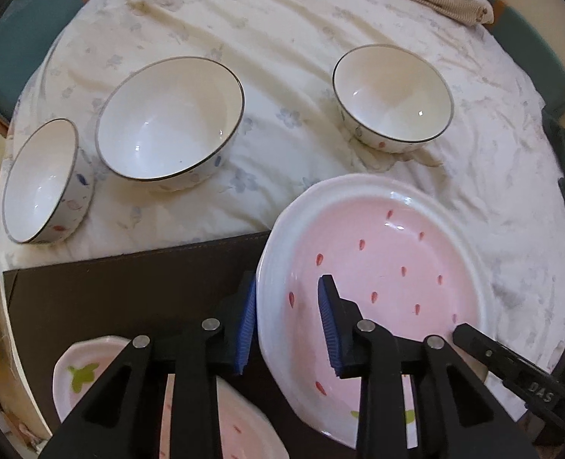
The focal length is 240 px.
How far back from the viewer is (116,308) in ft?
0.49

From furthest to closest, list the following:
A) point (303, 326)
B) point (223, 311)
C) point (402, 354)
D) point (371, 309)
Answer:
1. point (371, 309)
2. point (303, 326)
3. point (223, 311)
4. point (402, 354)

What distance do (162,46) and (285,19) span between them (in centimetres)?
16.8

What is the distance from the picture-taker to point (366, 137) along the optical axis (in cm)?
18.2

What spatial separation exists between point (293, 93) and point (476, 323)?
0.27 m

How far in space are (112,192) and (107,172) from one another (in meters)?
0.02

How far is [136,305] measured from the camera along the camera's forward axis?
154mm

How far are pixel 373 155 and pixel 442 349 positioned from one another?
0.19 meters

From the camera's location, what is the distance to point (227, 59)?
0.20 m

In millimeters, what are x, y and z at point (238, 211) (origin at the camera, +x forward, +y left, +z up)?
(182, 34, 14)

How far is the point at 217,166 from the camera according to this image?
0.585ft

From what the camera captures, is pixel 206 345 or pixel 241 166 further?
pixel 241 166

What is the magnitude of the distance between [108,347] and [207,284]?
0.10m

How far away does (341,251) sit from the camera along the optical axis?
0.16 m

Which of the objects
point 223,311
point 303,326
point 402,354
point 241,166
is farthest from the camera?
point 241,166

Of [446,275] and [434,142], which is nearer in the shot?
[446,275]

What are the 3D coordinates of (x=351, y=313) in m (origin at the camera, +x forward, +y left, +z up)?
(0.091, -0.029, -0.035)

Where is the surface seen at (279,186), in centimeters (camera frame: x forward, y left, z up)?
(19.1, 0.3, 3.5)

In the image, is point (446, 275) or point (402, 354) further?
point (446, 275)

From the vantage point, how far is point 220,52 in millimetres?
205

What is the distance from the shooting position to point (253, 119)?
20.0 centimetres

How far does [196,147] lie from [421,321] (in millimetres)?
235

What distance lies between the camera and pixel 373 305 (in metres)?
0.15
